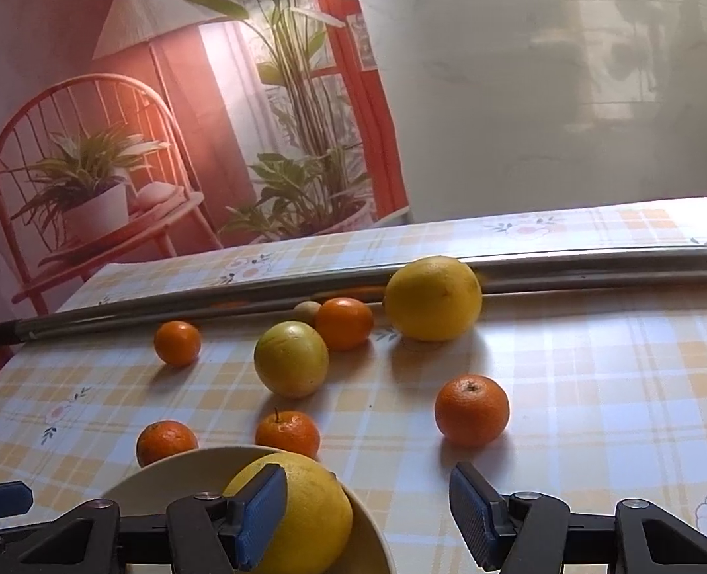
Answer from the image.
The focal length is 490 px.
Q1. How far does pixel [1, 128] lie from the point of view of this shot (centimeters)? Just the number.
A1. 74.8

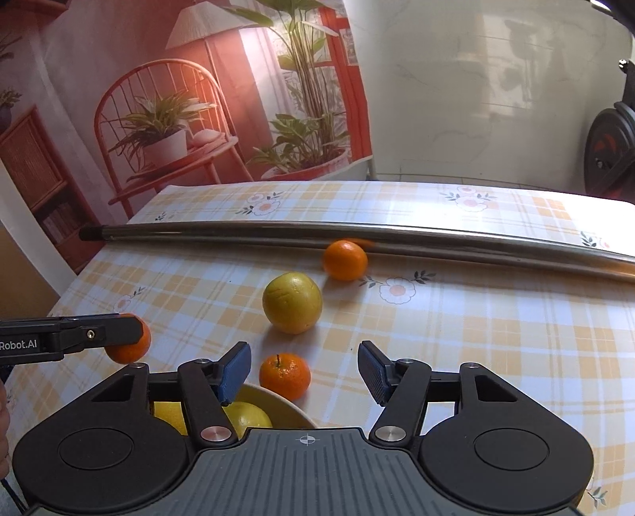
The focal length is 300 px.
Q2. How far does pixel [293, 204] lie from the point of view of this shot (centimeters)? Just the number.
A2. 38.6

